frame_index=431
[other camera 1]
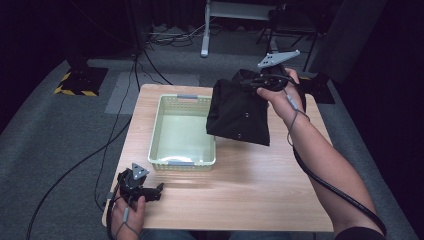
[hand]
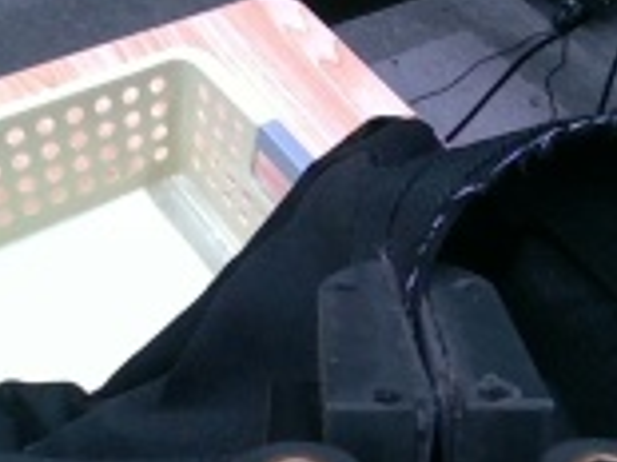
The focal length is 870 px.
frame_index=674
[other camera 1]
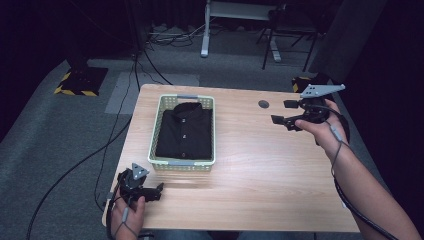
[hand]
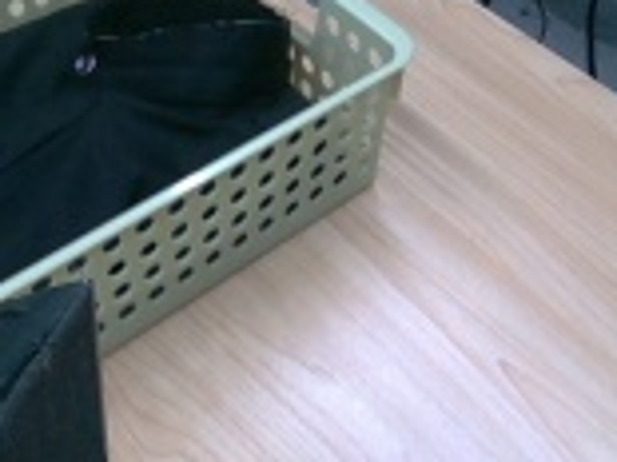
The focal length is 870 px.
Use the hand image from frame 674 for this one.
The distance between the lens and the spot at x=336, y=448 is 35 cm.
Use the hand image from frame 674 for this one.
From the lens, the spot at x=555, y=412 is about 36 cm away.
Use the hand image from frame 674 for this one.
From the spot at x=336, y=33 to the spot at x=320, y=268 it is 11 cm.
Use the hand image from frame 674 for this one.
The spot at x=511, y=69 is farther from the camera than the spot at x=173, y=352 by 13 cm.
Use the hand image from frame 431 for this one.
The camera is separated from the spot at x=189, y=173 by 48 cm.
